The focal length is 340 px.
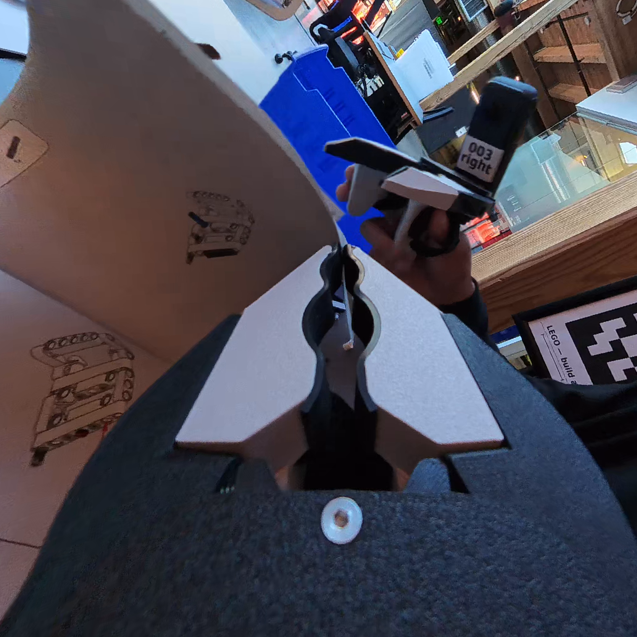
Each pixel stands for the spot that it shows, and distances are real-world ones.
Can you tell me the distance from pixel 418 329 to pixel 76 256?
145mm

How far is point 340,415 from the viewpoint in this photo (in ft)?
0.938

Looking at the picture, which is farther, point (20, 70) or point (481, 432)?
point (20, 70)

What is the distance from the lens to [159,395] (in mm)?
78

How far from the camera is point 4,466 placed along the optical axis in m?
0.135

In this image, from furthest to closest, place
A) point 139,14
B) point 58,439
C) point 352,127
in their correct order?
1. point 352,127
2. point 58,439
3. point 139,14

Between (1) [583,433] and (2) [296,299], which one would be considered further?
(1) [583,433]

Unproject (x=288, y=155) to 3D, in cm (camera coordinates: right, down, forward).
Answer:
(-1.0, -5.6, 11.1)

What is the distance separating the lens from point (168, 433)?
0.071 metres

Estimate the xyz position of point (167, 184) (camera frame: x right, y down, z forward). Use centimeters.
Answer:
(-5.5, -5.0, 12.5)

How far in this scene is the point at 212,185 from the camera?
122mm

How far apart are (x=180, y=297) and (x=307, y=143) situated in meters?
0.270

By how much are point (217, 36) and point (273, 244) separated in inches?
18.40

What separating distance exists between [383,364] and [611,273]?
95.7 cm

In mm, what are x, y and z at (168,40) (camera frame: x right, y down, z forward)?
(-40, -75, 88)

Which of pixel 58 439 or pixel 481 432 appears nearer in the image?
pixel 481 432

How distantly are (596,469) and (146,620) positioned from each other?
73 mm

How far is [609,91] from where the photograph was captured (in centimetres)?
378.7

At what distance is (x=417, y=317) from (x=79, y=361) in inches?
5.67

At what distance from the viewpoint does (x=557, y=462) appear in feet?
0.199

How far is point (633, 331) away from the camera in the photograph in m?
0.608

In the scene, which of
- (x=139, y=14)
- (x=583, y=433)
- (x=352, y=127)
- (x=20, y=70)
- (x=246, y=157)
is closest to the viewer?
(x=139, y=14)

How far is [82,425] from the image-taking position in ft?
0.499
